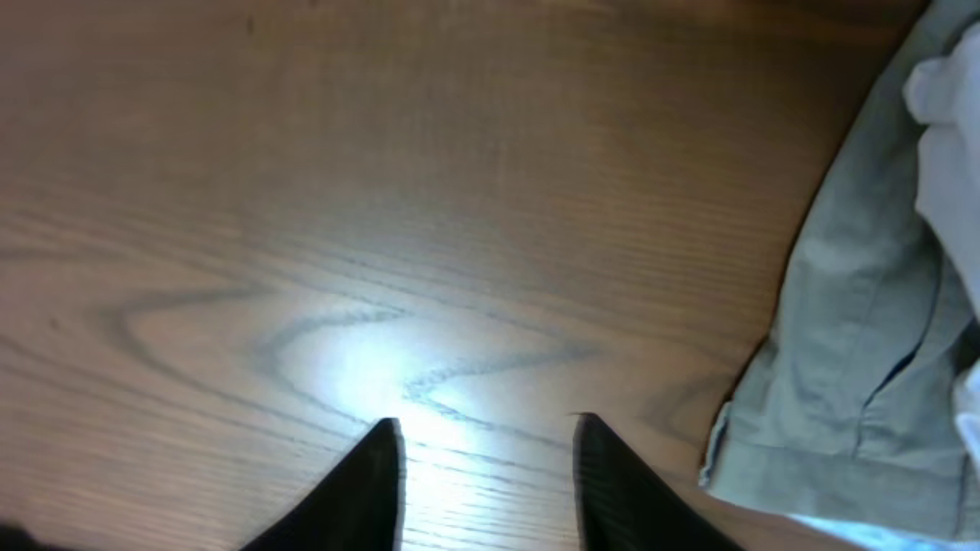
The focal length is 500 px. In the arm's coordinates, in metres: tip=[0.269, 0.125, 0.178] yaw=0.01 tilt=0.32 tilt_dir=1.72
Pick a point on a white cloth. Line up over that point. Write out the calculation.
White cloth: pixel (944, 81)
Going straight down, the gripper lands at: (502, 297)
Gap right in the picture ≈ 0.214 m
Gap up in the picture ≈ 0.113 m
Picture right, in the arm's axes = (cos(yaw), sin(yaw)) = (cos(0.01), sin(0.01)) = (1.000, 0.010)
Picture up, in the arm's axes = (-sin(yaw), cos(yaw)) = (-0.010, 1.000)
Move = gap right × picture right + gap up × picture up = 0.214 × (1.000, 0.010) + 0.113 × (-0.010, 1.000) = (0.213, 0.115) m
Goal = tip + move = (0.269, 0.125) + (0.213, 0.115) = (0.482, 0.240) m
Length of the move = √(0.213² + 0.115²) = 0.242 m
Lined up already (within 0.02 m)? 0.242 ≥ 0.02, so no
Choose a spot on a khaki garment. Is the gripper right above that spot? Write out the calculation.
Khaki garment: pixel (838, 449)
Going straight down, the gripper lands at: (502, 297)
Gap right in the picture ≈ 0.187 m
Gap up in the picture ≈ -0.081 m
Picture right, in the arm's axes = (cos(yaw), sin(yaw)) = (cos(0.01), sin(0.01)) = (1.000, 0.010)
Picture up, in the arm's axes = (-sin(yaw), cos(yaw)) = (-0.010, 1.000)
Move = gap right × picture right + gap up × picture up = 0.187 × (1.000, 0.010) + (-0.081) × (-0.010, 1.000) = (0.188, -0.079) m
Goal = tip + move = (0.269, 0.125) + (0.188, -0.079) = (0.457, 0.046) m
Length of the move = √(0.188² + (-0.079)²) = 0.204 m
Lined up (within 0.02 m)? 0.204 ≥ 0.02, so no
